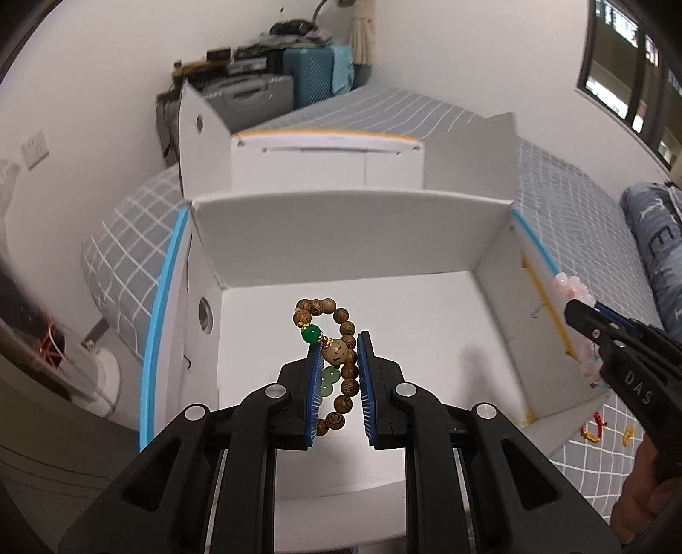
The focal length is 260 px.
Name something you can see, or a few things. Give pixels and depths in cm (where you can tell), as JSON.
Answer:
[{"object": "rolled blue duvet", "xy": [657, 243]}, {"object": "brown wooden bead bracelet", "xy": [341, 341]}, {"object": "open white box", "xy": [426, 324], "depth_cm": 27.1}]

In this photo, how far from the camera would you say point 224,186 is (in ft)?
1.061

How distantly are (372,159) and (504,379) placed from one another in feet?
1.268

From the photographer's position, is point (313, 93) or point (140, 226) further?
point (313, 93)

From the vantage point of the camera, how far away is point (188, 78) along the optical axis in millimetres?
518

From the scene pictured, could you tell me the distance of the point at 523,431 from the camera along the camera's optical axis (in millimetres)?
195

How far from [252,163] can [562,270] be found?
60.5cm

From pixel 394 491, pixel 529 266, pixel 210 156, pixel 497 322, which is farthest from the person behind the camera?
pixel 497 322

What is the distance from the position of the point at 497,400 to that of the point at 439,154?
14.86 inches

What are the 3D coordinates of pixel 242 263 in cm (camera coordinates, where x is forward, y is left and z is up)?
(24.7, 9.6, 1.6)

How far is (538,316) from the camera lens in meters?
0.213

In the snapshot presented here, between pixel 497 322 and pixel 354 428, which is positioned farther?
pixel 497 322

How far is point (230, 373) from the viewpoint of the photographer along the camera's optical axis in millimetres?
219

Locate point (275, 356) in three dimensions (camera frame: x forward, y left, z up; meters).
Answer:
(0.236, 0.060, -0.072)

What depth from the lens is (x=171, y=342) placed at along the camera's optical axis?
0.433ft

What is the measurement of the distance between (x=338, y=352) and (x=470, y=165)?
1.093 feet

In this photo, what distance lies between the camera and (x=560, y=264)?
388 mm

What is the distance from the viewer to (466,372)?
0.779 ft
